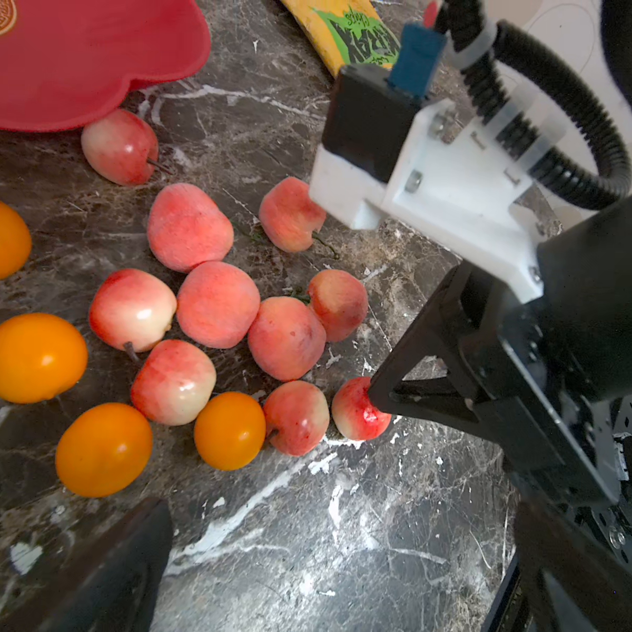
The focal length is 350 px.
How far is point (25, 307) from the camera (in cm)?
15.9
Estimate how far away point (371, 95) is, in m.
0.115
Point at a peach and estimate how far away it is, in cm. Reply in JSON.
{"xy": [216, 297], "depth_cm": 16.8}
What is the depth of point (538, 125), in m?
0.112
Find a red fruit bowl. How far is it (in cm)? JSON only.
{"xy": [9, 64], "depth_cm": 19.0}
